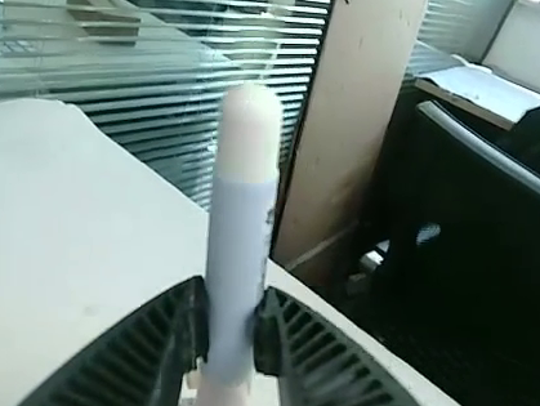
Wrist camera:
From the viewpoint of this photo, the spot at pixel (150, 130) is 1011 millimetres away.
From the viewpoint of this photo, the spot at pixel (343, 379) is 99 millimetres away.
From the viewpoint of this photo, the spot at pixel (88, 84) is 879 millimetres away.
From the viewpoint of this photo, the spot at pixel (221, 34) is 1029 millimetres away.
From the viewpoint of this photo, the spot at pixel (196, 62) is 1021 millimetres away.
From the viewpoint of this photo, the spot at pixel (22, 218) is 561 millimetres away.
